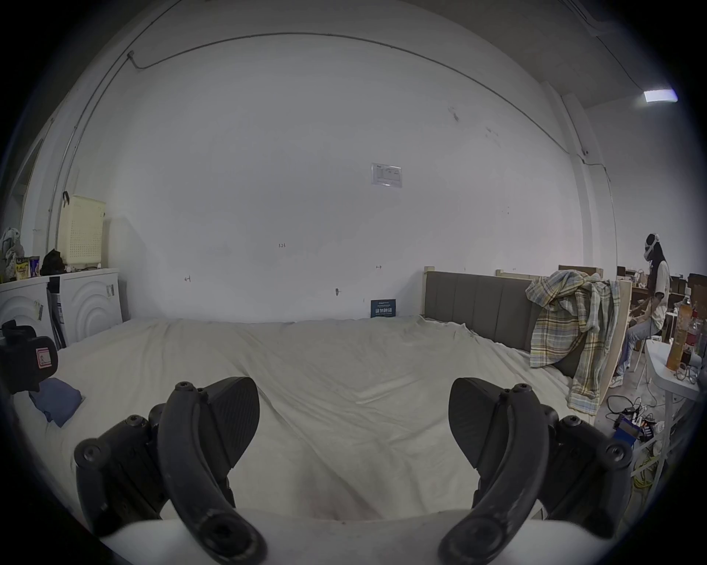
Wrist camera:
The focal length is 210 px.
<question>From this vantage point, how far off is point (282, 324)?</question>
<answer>1108 millimetres</answer>
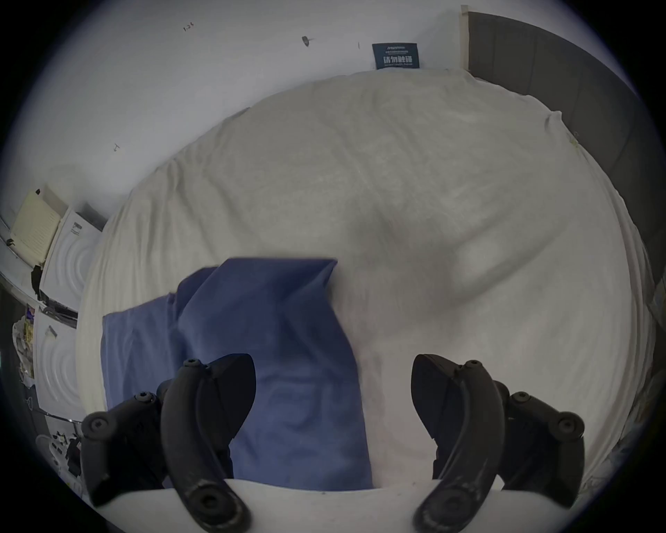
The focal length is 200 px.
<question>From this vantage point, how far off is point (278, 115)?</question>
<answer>370 millimetres</answer>
